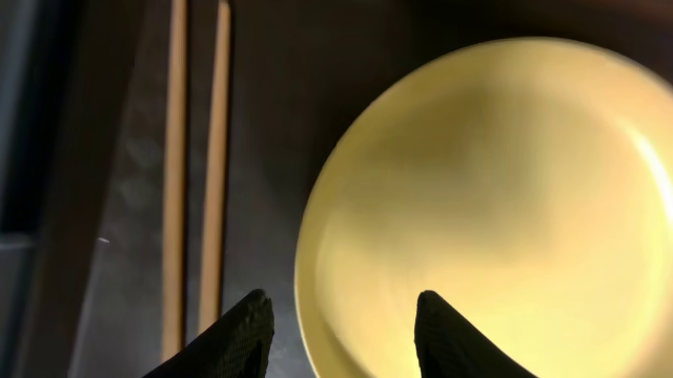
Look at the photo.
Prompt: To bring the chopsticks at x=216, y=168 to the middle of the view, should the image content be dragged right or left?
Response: right

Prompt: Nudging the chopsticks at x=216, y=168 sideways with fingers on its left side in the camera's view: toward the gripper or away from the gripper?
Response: toward the gripper

